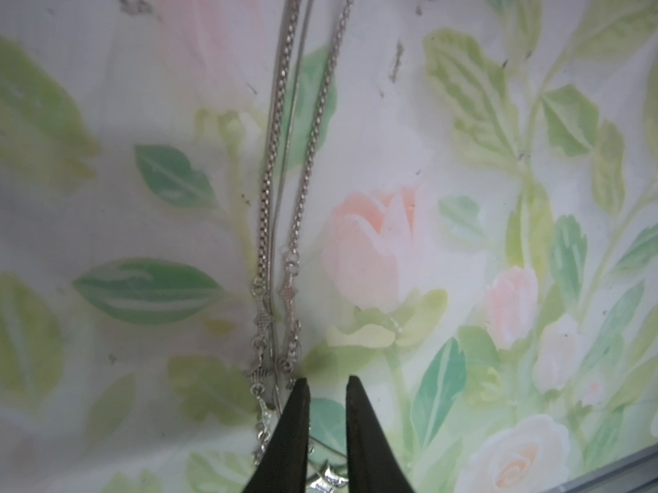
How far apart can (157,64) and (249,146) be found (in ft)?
0.09

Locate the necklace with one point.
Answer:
[266,192]

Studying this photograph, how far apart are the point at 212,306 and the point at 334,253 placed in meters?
0.04

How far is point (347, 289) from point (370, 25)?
80 mm

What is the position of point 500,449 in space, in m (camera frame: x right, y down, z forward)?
(0.093, 0.103, 0.153)

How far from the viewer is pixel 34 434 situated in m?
0.08

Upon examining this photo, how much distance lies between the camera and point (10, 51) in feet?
0.20

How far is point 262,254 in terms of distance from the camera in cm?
9.0

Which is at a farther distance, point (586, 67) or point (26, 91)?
point (586, 67)

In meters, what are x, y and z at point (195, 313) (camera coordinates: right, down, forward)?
(-0.042, 0.020, 0.088)

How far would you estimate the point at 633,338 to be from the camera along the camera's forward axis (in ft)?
0.54

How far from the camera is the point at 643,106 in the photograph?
0.12m

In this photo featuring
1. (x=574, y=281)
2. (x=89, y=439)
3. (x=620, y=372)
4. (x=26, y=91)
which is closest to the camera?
(x=26, y=91)

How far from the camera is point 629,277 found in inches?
5.90

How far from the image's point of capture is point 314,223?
0.303 ft

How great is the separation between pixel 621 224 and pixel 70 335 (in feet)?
0.76

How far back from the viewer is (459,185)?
0.10 m

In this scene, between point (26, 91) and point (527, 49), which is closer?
point (26, 91)
